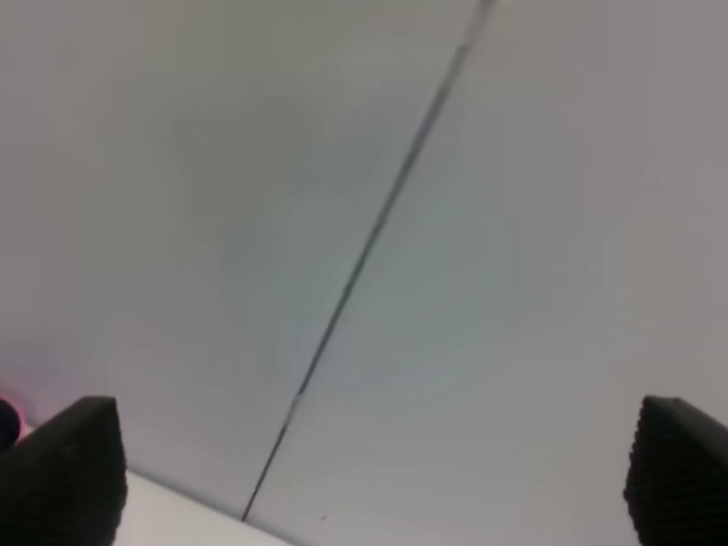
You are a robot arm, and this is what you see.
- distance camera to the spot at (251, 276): 0.531 metres
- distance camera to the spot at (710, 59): 0.386 metres
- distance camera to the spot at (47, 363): 0.644 metres
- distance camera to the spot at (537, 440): 0.553 metres
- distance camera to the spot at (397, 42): 0.413 metres
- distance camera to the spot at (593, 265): 0.461 metres
